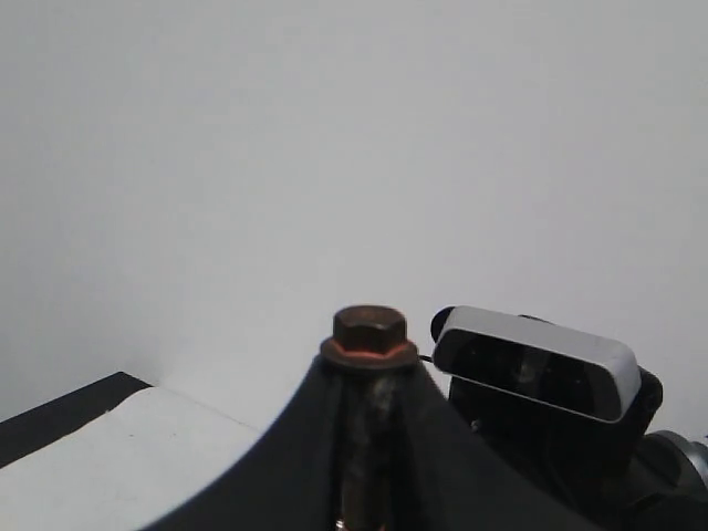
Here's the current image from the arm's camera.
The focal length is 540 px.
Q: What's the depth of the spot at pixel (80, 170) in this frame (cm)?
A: around 71.0 cm
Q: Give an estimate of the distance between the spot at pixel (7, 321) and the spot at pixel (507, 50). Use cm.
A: around 80.8 cm
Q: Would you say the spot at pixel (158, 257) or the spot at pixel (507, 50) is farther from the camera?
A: the spot at pixel (158, 257)
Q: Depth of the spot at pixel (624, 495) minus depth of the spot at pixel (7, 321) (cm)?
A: around -58.8 cm
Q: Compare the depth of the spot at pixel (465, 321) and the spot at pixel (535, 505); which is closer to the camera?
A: the spot at pixel (535, 505)
